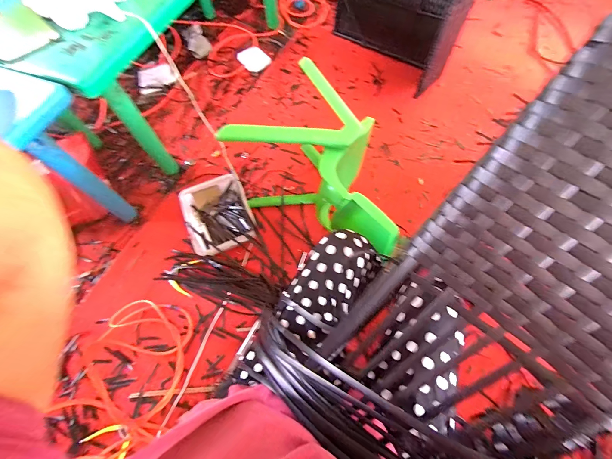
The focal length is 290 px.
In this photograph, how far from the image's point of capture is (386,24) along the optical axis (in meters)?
1.467

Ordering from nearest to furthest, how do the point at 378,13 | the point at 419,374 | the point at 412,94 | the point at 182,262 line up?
the point at 419,374, the point at 182,262, the point at 412,94, the point at 378,13

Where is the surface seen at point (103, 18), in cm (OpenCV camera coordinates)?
(-57.5, -60.1, 81.6)

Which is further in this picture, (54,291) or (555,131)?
(555,131)

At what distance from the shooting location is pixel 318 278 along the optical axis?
18.66 inches

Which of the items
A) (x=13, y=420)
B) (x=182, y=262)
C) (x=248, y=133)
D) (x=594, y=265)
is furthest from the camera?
(x=182, y=262)

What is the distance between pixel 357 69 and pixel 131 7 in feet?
3.346

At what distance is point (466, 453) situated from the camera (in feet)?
0.886

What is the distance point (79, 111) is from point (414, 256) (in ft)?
5.235

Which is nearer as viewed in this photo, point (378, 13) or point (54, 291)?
point (54, 291)

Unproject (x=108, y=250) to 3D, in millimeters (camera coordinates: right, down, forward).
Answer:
(-718, 76, 1041)

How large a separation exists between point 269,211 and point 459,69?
126.2 cm

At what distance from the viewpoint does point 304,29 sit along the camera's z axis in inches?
62.44

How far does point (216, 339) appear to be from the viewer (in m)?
0.882

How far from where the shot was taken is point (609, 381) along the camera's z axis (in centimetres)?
19.4

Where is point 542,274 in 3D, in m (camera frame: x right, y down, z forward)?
(0.173, 0.033, 0.210)

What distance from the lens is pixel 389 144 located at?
1.204m

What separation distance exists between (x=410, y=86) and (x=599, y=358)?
4.606 feet

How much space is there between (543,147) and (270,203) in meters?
0.919

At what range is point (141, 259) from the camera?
104.0cm

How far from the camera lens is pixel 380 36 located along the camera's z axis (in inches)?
59.43

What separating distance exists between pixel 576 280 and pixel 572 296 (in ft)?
0.039
